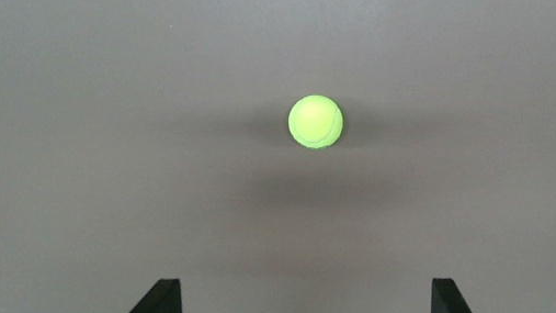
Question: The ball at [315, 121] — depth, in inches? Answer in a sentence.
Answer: From the viewpoint of this photo, the ball at [315, 121] is 18.6 in away.

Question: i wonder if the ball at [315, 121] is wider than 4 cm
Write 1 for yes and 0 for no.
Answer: 1

